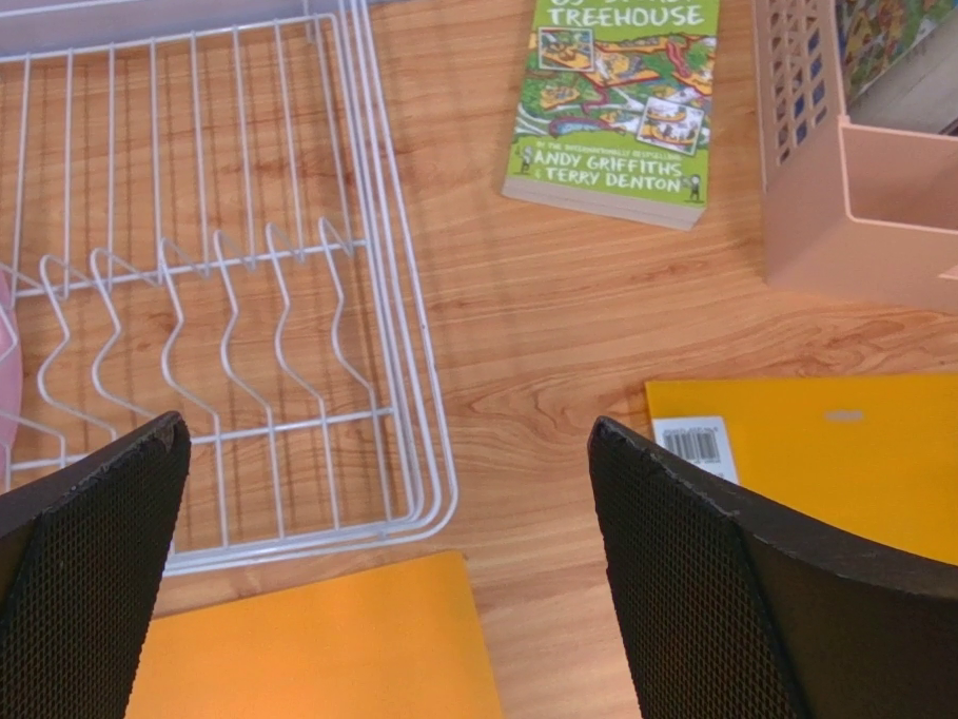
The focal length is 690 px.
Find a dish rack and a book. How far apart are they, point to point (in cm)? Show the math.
Dish rack: pixel (144, 109), depth ≈ 49.7 cm
Book: pixel (608, 153), depth ≈ 45.4 cm
Offset across the image ≈ 32.8 cm
Depth offset = 49.7 − 45.4 = 4.3 cm
Distance = √(offset across the image² + depth offset²) = √(32.8² + 4.3²) = 33.1 cm
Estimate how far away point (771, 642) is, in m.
0.077
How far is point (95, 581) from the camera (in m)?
0.102
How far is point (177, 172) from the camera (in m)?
0.479
